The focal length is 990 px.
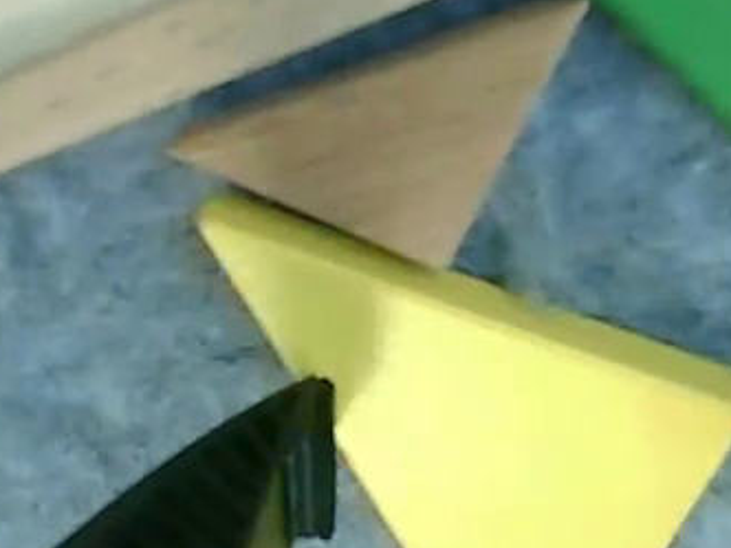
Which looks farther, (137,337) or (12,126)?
(137,337)

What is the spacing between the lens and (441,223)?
0.110m

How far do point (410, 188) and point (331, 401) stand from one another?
0.030 meters

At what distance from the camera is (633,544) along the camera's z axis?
12.8 cm

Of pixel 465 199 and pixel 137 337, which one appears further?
pixel 137 337

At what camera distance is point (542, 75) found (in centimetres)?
10.0

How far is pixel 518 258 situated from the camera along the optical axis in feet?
0.393

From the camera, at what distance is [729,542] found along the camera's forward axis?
0.137 metres

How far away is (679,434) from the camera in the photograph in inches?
4.66

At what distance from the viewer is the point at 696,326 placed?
0.397ft

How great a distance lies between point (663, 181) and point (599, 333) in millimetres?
20

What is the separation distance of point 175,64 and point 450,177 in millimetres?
32

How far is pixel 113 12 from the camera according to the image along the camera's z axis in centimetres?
10.9

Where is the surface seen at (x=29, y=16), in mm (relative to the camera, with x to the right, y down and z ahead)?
(-37, -29, 110)

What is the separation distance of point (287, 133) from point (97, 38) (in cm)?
2.2

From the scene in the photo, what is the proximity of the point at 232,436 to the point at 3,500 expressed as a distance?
0.200ft

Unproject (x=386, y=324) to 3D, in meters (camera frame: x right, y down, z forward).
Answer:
(0.002, 0.006, 0.118)

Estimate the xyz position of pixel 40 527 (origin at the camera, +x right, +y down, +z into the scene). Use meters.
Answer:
(-0.049, 0.038, 0.155)

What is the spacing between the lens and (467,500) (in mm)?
129

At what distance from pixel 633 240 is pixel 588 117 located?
16mm

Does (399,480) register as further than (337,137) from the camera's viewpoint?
Yes
